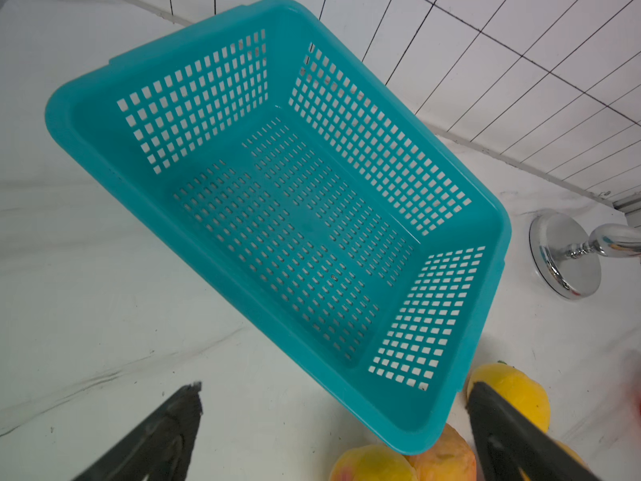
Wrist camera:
Operator: What's the horizontal offset of the teal basket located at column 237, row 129 from the tool tip in this view? (in centimeters) Round it.
Robot: The TCP must translate sideways to align with the teal basket, by 11 cm left.
Operator: Question for the scene: gripper goes 53 cm ahead in its facing direction — is the teal basket still beyond it? Write 1 for yes and 0 for no.
Robot: 0
Operator: in gripper frame, up/down to the teal basket? (in centimeters) Round it.
Robot: The up/down offset of the teal basket from the tool axis, in the gripper's frame, is 5 cm up.
